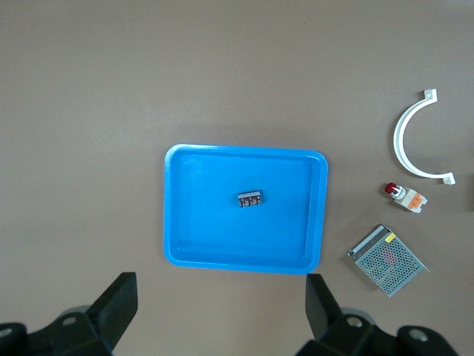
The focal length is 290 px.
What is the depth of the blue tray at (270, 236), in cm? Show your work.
True size: about 33.4 cm
Edges: (164, 204), (323, 213)
Size in pixels = sqrt((323 - 164)^2 + (213 - 204)^2) = 159 px
Depth = focal length * true size / size in pixels = 290 * 33.4 / 159 = 60.9 cm
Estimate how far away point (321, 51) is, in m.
0.580
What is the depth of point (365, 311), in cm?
65.1
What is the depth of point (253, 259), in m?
0.635
